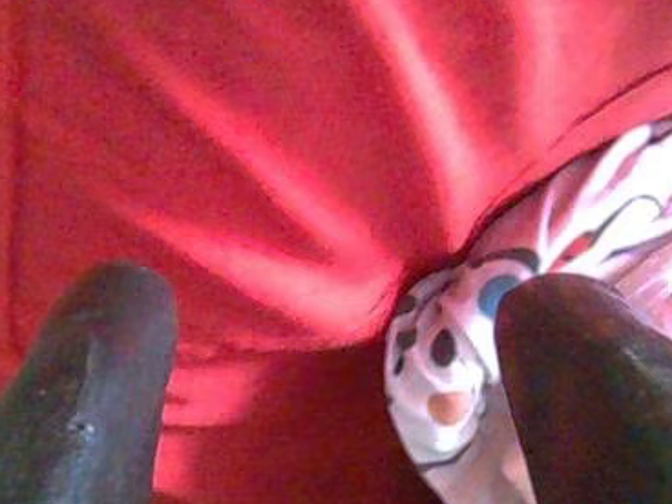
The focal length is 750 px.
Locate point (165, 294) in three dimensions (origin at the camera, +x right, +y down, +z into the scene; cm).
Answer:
(-2.3, 0.6, 9.7)

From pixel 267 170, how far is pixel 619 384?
0.531 feet

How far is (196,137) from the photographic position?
20.3 centimetres

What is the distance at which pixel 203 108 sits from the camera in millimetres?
194

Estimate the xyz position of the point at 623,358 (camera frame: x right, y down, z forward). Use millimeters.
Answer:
(30, 11, 78)

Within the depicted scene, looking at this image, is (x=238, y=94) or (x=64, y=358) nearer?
(x=64, y=358)

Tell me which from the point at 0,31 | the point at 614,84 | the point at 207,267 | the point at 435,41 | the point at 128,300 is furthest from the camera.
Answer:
the point at 614,84

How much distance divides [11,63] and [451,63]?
121mm

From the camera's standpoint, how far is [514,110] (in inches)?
10.78

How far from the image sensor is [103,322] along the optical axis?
80mm

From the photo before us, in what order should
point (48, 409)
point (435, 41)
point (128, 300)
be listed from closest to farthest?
point (48, 409) → point (128, 300) → point (435, 41)

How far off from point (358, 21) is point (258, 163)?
57 millimetres

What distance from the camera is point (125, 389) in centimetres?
7.2

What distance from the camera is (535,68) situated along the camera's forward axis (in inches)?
9.73

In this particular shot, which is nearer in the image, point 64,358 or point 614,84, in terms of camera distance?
point 64,358

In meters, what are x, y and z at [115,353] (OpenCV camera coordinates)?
(-0.023, 0.011, 0.075)

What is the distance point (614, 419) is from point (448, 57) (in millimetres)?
157

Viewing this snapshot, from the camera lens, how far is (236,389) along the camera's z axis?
401 mm

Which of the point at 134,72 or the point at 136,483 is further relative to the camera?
the point at 134,72

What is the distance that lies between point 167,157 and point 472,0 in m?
0.093

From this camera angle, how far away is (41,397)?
0.214 ft

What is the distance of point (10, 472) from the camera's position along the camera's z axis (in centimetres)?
5.8

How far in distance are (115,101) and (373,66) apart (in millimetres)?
69
